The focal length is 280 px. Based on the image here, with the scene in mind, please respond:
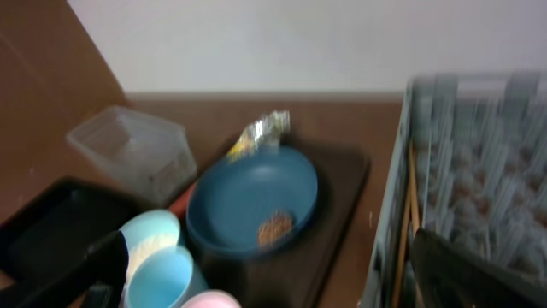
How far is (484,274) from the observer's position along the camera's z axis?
6.6 centimetres

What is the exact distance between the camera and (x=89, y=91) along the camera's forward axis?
3.105ft

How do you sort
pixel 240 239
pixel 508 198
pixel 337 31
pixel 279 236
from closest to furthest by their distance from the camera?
1. pixel 508 198
2. pixel 279 236
3. pixel 240 239
4. pixel 337 31

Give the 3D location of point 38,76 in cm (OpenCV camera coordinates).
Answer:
(-69.5, -22.7, 82.0)

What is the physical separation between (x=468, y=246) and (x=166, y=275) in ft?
1.14

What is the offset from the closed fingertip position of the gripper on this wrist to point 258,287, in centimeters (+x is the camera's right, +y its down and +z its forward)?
(-1.5, 13.7, 25.6)

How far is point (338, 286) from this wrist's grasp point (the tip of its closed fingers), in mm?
277

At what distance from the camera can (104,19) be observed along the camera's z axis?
2.776 ft

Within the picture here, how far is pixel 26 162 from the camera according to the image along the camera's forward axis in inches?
31.85

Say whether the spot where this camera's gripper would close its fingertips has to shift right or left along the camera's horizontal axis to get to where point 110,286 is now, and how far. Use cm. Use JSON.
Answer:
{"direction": "left", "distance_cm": 4.8}

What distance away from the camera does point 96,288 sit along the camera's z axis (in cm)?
7.7

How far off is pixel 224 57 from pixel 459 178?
0.60 m

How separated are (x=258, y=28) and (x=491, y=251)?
59.1 centimetres

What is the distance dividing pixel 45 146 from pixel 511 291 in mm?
1096

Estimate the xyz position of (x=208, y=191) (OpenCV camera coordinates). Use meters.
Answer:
(-0.105, 0.064, 0.465)

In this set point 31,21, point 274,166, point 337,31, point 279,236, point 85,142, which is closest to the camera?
point 279,236

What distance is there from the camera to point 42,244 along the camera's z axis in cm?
50.9

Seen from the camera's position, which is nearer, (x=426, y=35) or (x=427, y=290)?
(x=427, y=290)

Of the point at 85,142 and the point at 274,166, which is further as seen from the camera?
the point at 85,142

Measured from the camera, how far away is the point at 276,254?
0.38 meters

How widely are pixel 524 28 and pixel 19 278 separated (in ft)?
3.03

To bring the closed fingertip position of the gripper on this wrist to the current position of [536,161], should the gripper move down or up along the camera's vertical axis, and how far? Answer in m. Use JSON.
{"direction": "up", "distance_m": 0.023}

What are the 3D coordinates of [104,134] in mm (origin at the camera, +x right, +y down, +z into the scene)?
(-413, -44, 685)

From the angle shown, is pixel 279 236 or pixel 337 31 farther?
pixel 337 31

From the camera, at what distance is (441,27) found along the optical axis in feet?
1.61

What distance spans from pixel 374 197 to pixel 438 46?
0.32 m

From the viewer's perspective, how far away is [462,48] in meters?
0.49
